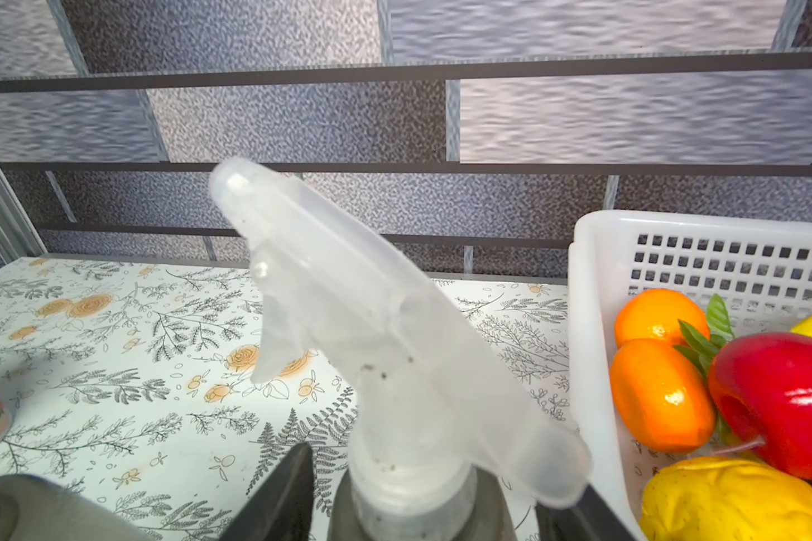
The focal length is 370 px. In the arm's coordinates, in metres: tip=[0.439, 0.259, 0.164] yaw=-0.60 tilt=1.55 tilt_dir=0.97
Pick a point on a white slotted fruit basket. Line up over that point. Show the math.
White slotted fruit basket: pixel (592, 269)
Going straight down, the gripper lands: below the picture
Offset right in the picture: about 0.107 m
Offset up in the picture: about 0.150 m
Picture right, in the arm's axes = (cos(yaw), sin(yaw)) = (cos(-0.60), sin(-0.60)) = (0.825, -0.565)
Picture up, in the arm's axes = (-sin(yaw), cos(yaw)) = (0.565, 0.825)
Move = offset right * picture right + offset up * picture up = 0.107 * (0.825, -0.565) + 0.150 * (0.565, 0.825) = (0.173, 0.063) m
Target = tip + move = (0.439, 0.259) + (0.173, 0.063) = (0.612, 0.322) m
Length of the move = sqrt(0.173^2 + 0.063^2) = 0.184 m
Already lined up (within 0.02 m)? 0.184 >= 0.02, so no
